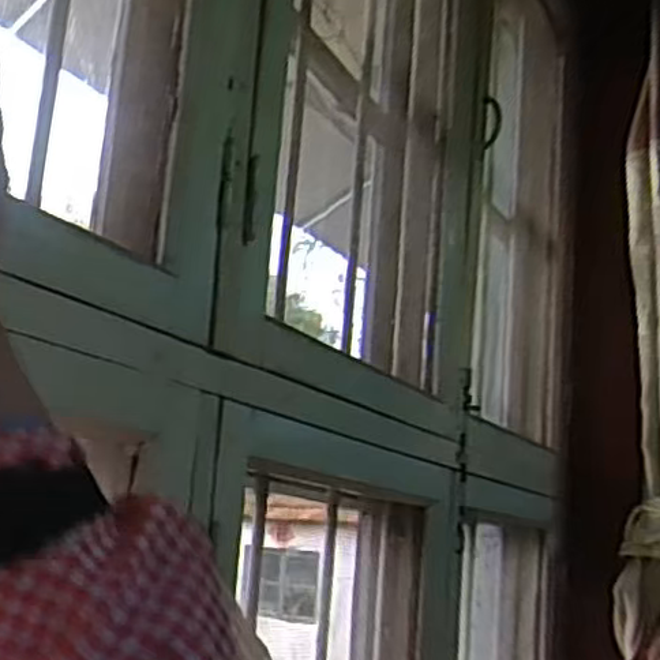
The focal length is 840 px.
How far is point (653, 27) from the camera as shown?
4.806 feet

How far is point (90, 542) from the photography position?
12.43 inches

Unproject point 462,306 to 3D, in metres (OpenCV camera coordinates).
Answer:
(0.160, -0.027, 1.088)

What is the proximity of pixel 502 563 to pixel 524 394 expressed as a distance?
1.016ft

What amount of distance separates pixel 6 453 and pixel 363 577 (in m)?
0.735

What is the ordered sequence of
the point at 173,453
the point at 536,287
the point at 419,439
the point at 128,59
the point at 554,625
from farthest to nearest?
the point at 536,287
the point at 554,625
the point at 419,439
the point at 128,59
the point at 173,453

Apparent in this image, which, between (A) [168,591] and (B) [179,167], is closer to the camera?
(A) [168,591]

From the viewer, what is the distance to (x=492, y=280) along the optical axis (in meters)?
1.292

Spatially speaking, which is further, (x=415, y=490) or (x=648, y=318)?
(x=648, y=318)

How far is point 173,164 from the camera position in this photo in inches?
24.59

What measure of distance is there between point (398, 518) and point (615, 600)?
1.404 feet

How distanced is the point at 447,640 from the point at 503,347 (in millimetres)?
474

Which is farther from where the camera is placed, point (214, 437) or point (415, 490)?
point (415, 490)

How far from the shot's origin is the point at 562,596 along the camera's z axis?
1.293 metres

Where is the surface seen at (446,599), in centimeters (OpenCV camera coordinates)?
(13.4, 31.8, 100.4)

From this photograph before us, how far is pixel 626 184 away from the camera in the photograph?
147.9 cm

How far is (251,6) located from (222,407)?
1.096 ft

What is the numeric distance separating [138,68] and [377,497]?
54.6cm

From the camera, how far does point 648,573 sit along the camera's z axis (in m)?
1.183

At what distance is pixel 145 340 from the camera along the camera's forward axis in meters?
0.580

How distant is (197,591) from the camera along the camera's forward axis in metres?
0.326

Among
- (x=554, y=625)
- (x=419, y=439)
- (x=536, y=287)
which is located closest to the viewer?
(x=419, y=439)

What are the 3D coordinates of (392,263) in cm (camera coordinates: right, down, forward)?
(7.2, -8.0, 107.3)
